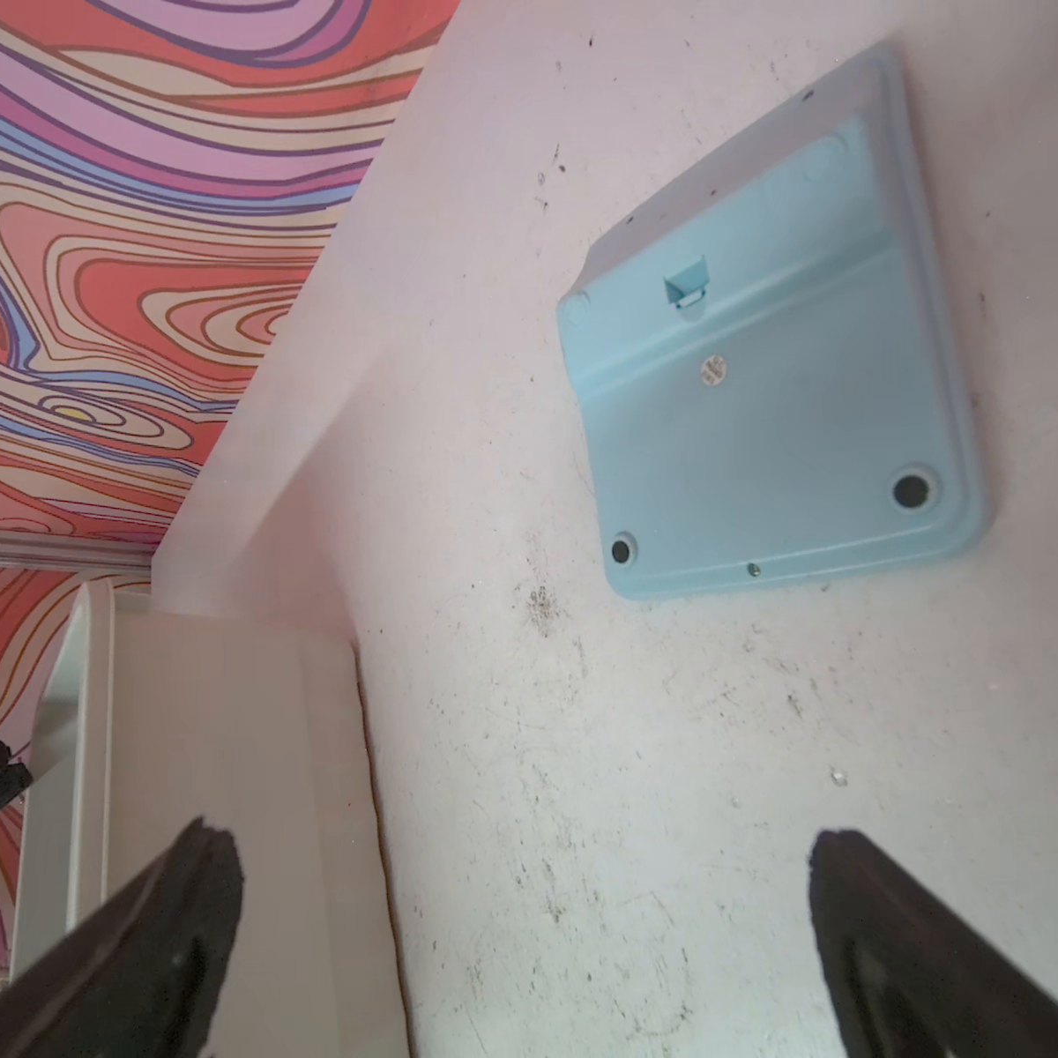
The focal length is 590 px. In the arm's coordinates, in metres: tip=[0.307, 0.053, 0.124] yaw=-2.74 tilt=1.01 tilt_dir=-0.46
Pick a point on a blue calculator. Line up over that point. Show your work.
Blue calculator: at (778, 413)
Where the gripper would land: (823, 782)
Error right in the picture ≈ 0.006 m (measured parallel to the ground, though from here the point appears left of the landing spot)
Error up in the picture ≈ 0.101 m
Picture right, in the arm's axes = (cos(yaw), sin(yaw)) = (cos(-2.74), sin(-2.74)) = (-0.920, -0.391)
Picture up, in the arm's axes = (-sin(yaw), cos(yaw)) = (0.391, -0.920)
Move = error right × picture right + error up × picture up = 0.006 × (-0.920, -0.391) + 0.101 × (0.391, -0.920) = (0.034, -0.095) m
Target = tip + move = (0.307, 0.053) + (0.034, -0.095) = (0.341, -0.042) m
Distance to move = √(0.034² + (-0.095)²) = 0.101 m
Lined up before moving (within 0.02 m)? 0.101 ≥ 0.02, so no
